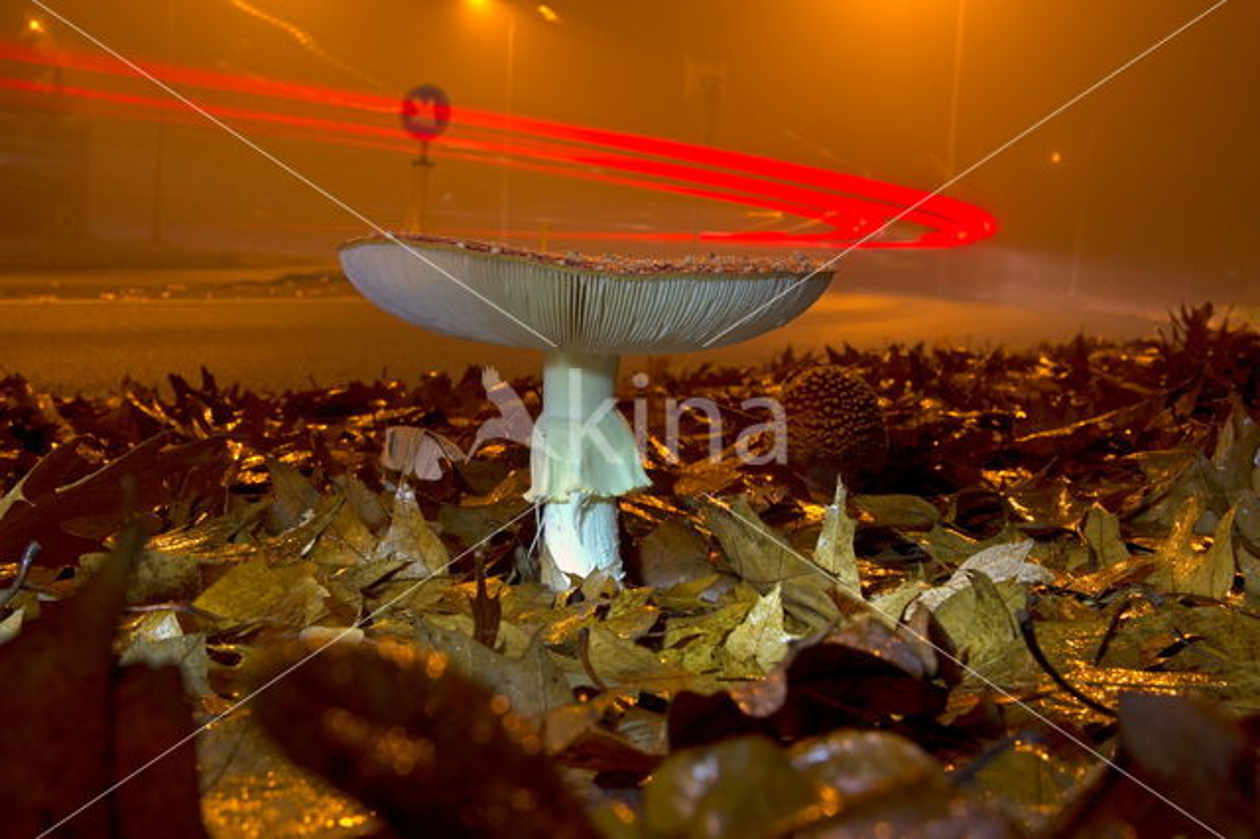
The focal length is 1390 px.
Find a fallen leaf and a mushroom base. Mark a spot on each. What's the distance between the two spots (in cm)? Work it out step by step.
Fallen leaf: pixel (760, 635), depth ≈ 38.8 cm
Mushroom base: pixel (581, 465), depth ≈ 48.1 cm
Gap in the image plane ≈ 6.9 cm
Depth gap = 48.1 - 38.8 = 9.3 cm
Total distance = √(gap in the image plane² + depth gap²) = √(6.9² + 9.3²) = 11.6 cm
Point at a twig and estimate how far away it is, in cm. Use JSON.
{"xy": [1050, 666], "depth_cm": 33.7}
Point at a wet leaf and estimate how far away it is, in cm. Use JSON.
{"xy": [504, 672], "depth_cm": 34.0}
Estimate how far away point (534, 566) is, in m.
0.498
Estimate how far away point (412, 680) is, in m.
0.224
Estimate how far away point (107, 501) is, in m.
0.464
